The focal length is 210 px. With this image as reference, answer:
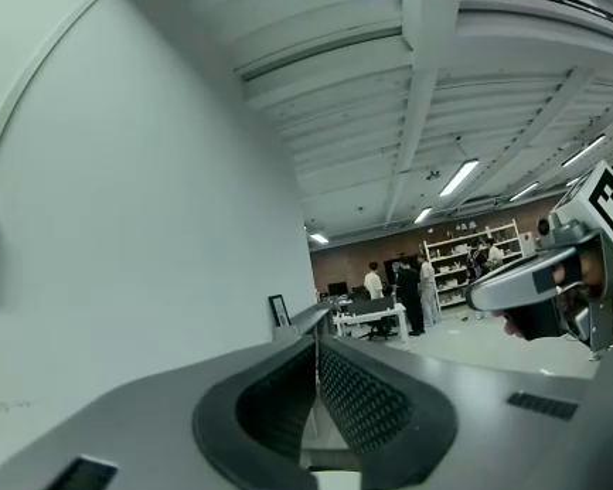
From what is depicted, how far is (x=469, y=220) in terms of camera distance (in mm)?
4270

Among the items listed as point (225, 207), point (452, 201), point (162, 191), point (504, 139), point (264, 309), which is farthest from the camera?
point (452, 201)

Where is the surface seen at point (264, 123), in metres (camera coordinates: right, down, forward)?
(-0.330, -0.916, 1.477)

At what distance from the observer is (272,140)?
5.259 ft

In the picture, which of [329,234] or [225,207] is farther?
[329,234]

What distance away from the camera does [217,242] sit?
29.75 inches

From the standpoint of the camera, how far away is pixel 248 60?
107.5 cm

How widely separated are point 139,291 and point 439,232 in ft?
16.991

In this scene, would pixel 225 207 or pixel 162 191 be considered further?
pixel 225 207

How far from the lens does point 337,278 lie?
4626 mm

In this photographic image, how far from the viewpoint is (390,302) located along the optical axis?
3.415m

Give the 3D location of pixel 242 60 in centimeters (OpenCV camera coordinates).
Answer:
(-41.7, -116.0, 106.8)

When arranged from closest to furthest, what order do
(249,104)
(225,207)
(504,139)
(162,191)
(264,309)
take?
(162,191)
(225,207)
(264,309)
(249,104)
(504,139)

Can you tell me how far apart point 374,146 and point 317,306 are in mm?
1871

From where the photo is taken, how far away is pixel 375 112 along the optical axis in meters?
1.729

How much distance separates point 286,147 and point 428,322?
14.796 feet

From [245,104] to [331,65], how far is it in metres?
0.601

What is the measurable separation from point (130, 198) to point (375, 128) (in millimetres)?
2182

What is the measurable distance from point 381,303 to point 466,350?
1.550 m

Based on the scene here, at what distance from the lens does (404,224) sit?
14.895 feet

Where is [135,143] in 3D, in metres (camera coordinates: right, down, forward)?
(-0.462, -0.266, 0.457)

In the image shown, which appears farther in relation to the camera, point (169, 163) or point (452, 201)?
point (452, 201)

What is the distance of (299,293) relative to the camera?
1503 millimetres
